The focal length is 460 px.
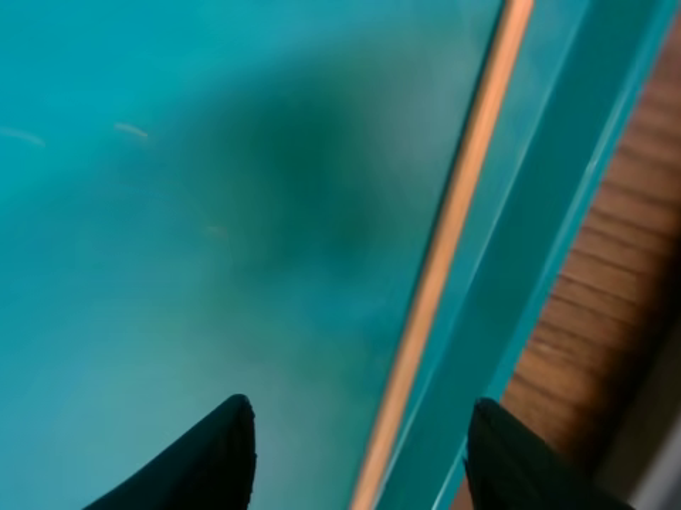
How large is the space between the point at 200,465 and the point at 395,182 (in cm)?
8.9

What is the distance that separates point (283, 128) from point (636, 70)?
0.307ft

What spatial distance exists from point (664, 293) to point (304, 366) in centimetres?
11.6

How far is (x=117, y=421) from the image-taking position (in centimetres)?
14.3

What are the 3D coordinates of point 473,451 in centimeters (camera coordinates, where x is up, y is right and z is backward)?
(-4.0, 2.7, -9.2)

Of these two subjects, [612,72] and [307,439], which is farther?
[307,439]

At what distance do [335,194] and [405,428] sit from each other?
7.6 centimetres

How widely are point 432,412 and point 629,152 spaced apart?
98 millimetres

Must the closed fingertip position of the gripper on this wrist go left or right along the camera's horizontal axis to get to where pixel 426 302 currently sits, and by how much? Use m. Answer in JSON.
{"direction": "right", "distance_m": 0.022}

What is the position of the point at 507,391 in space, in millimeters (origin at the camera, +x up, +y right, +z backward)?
(-44, 54, -147)

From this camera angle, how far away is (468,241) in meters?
0.134

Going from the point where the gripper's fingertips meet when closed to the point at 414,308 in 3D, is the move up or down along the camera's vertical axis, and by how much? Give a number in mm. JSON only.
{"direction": "up", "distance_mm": 19}

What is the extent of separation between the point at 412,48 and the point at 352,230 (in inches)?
2.06

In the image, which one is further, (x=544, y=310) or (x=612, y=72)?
(x=544, y=310)

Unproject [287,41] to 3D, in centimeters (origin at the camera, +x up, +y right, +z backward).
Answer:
(5.7, -1.4, -12.2)

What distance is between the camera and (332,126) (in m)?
0.127

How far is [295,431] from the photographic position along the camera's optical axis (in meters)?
0.145

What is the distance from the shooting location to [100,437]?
0.144 metres

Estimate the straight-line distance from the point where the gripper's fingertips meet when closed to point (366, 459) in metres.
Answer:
0.060

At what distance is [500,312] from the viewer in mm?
130

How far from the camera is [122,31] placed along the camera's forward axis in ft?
0.396

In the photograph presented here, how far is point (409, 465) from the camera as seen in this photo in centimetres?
14.3

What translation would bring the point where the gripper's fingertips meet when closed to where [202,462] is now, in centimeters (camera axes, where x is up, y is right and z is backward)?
(0.4, -2.4, 2.6)

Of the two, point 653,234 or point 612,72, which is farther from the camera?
point 653,234

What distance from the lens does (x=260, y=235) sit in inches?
5.22
